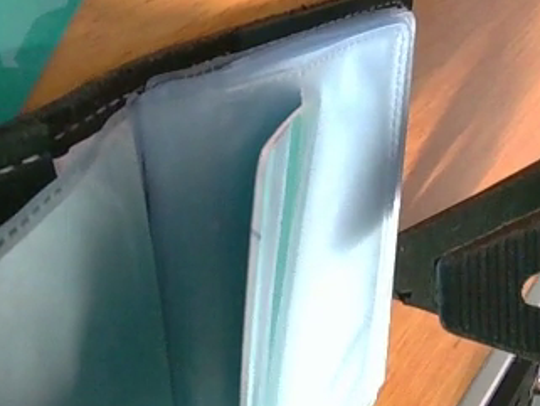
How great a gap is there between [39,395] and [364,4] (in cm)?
9.3

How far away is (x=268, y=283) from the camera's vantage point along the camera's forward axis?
10.3 cm

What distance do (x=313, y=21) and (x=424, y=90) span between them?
0.208 feet

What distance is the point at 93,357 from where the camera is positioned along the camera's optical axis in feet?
0.288

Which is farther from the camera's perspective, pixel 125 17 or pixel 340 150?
pixel 340 150

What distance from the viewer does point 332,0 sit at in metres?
0.124

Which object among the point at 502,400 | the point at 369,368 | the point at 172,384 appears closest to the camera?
the point at 172,384

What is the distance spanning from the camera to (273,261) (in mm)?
104

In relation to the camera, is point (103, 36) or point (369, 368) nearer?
point (103, 36)

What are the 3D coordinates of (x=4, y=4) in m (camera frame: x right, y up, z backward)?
(-0.029, 0.021, -0.071)

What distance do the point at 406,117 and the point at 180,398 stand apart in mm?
71

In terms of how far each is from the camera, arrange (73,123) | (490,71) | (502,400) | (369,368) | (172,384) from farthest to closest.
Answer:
(502,400), (490,71), (369,368), (172,384), (73,123)

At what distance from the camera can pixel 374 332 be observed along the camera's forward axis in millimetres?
153

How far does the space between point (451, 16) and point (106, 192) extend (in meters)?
0.120

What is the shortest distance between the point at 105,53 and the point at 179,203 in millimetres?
22

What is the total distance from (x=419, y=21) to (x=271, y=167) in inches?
3.18

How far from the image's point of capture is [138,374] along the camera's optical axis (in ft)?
0.320

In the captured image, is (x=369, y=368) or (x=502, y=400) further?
(x=502, y=400)

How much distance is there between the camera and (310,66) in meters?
0.105

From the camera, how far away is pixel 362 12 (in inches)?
5.00

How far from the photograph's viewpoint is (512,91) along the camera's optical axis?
23.6cm

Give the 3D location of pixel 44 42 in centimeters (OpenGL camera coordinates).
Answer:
(-2.6, 1.8, -7.7)

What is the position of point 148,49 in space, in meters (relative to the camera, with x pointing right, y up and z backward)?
(-0.017, 0.021, -0.091)
